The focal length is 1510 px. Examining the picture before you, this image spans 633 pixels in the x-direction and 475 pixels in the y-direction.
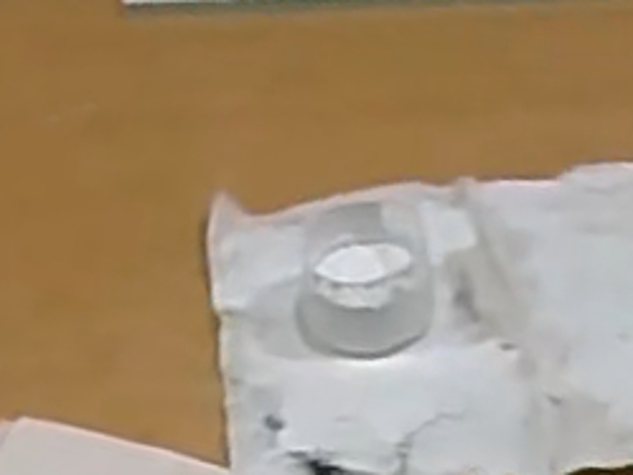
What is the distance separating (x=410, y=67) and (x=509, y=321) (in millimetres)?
207

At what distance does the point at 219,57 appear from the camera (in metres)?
0.901

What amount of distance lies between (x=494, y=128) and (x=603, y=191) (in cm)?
7.8

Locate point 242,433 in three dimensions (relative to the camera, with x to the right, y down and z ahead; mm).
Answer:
(-33, 88, 678)

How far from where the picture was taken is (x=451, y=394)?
2.267ft

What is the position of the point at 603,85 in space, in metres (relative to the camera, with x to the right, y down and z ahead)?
(0.163, -0.086, 0.849)

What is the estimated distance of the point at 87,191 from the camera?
82.0 centimetres

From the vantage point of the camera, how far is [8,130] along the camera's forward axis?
864mm

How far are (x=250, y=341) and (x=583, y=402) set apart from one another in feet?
0.531

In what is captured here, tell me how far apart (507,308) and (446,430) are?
0.085 m

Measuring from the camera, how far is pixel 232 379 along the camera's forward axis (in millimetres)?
708

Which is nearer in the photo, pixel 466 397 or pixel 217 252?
pixel 466 397

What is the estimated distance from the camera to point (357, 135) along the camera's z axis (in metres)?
0.835

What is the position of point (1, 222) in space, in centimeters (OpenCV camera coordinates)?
(-16.4, -0.8, 80.8)

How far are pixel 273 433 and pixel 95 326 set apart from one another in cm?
12.3

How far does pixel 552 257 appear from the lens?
75.3cm

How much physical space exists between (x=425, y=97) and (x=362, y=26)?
8.1cm

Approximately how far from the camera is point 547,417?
675 mm

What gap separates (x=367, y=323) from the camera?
72.6 cm
